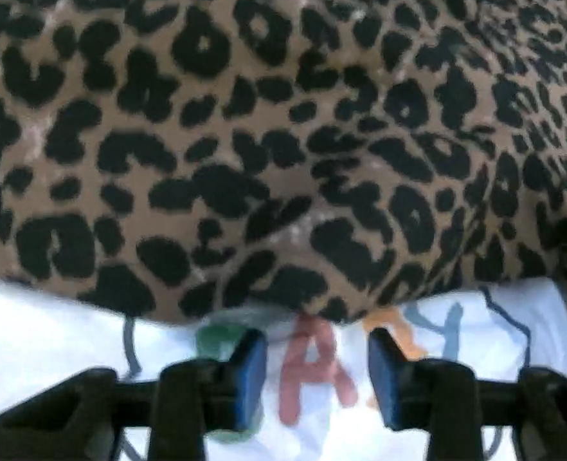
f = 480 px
The range from the camera to the point at x=426, y=314 is 194 millimeters.
Between the point at x=461, y=18 and the point at x=364, y=206, the one lying at greater depth is the point at x=461, y=18.
The point at x=19, y=214 has a depth from the camera of 143 millimeters.
Of the point at x=120, y=44 and the point at x=426, y=80, the camera is farther from the point at x=426, y=80.
The camera sees the point at x=193, y=413 at a depth of 78 millimeters.
The 3D distance between the point at x=426, y=314 and the point at x=461, y=18 comes to 142 millimeters.
